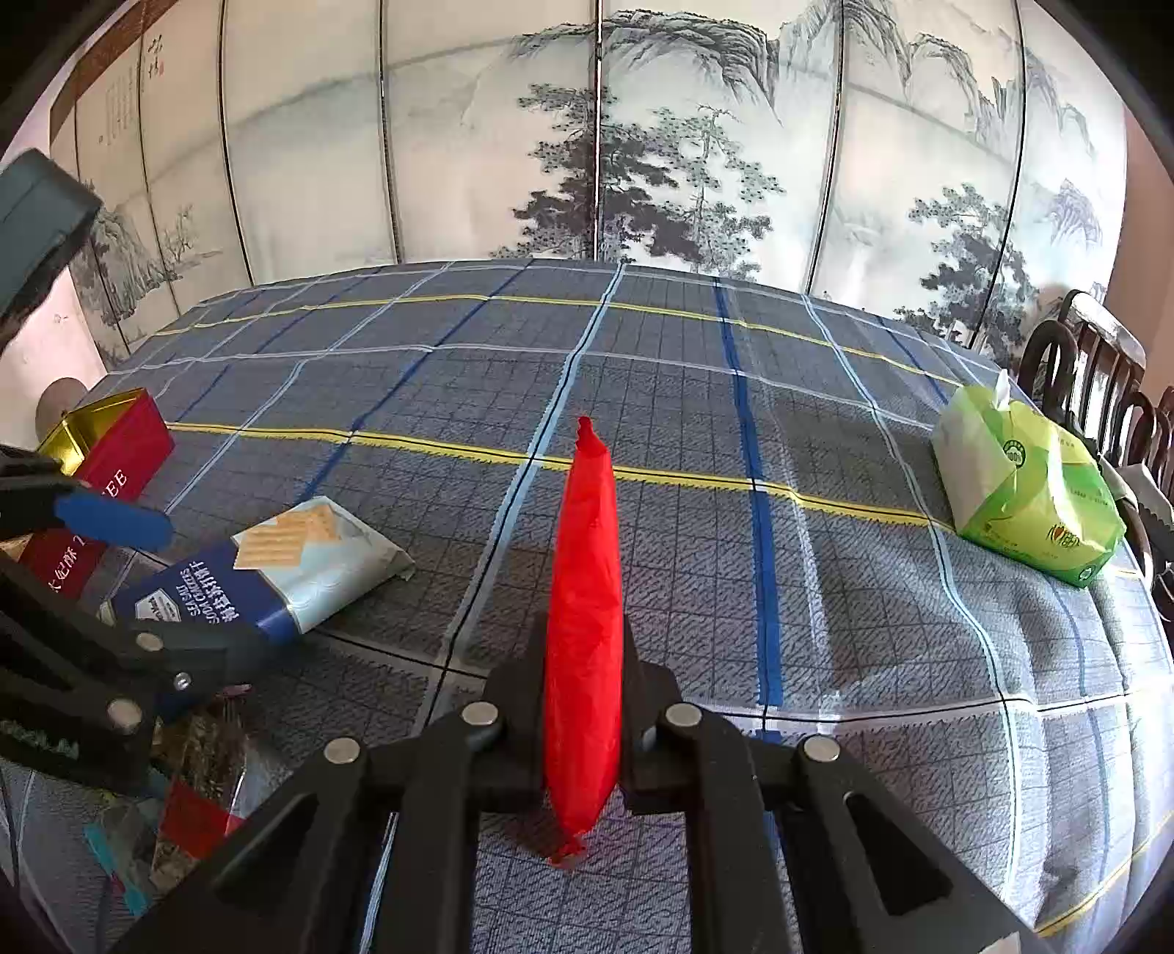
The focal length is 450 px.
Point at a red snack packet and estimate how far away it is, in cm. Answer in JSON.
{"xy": [588, 558], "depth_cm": 10.0}
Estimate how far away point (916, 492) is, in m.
0.199
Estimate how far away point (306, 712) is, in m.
0.119
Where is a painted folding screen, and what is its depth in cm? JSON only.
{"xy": [661, 147], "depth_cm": 65.7}
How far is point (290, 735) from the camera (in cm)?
11.2
